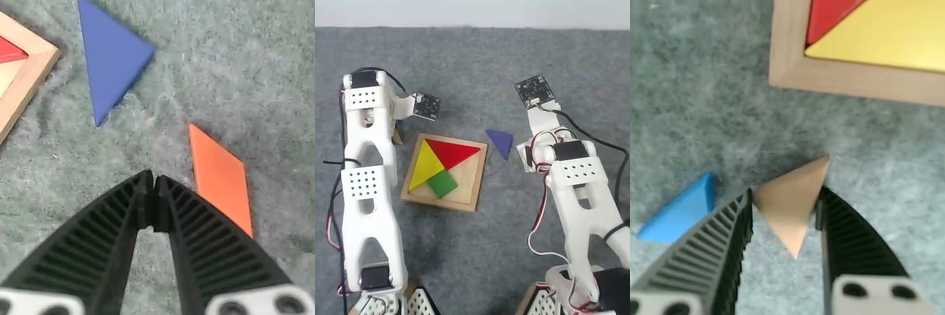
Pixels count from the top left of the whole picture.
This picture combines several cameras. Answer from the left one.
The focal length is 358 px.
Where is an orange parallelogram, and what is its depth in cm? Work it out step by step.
Position in the image: (221, 175)
Edge pixels: (196, 184), (246, 177)
Apparent size = √((246 - 196)² + (184 - 177)²) = 50 px
True size ≈ 2.6 cm
Distance from the camera = focal length · true size / apparent size = 358 · 2.6 / 50 = 18.6 cm
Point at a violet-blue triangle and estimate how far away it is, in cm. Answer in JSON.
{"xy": [111, 54], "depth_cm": 18.0}
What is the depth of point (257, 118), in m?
0.194
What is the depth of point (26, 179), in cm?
18.3
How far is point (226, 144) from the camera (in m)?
0.192
